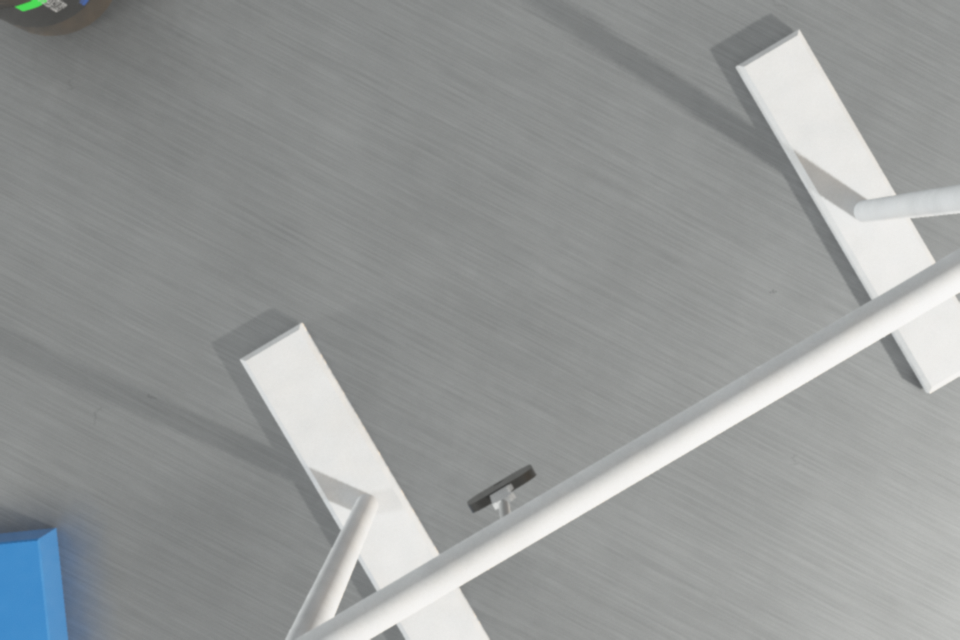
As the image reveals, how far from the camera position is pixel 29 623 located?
1.011m

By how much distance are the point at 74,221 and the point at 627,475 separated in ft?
1.573

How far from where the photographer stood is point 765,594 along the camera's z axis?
41.47 inches

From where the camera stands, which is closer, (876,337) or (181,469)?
(876,337)

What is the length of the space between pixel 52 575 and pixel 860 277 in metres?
0.361

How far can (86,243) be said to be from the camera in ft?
3.444

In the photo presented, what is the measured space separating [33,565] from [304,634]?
1.328 ft

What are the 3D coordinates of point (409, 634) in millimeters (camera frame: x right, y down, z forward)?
(-30, 132, 1041)

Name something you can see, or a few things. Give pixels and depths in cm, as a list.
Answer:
- key (502, 489): 73.9 cm

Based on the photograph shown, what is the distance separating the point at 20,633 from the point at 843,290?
0.372 m

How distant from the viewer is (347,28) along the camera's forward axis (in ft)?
3.437

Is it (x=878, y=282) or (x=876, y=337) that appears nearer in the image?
(x=876, y=337)

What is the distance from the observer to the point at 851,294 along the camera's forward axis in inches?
41.36

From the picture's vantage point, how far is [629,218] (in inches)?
41.32

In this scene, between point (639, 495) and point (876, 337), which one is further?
point (639, 495)

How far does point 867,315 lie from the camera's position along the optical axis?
625 millimetres

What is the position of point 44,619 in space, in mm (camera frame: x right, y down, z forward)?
(-178, 122, 1011)

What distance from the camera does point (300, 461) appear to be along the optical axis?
3.418ft
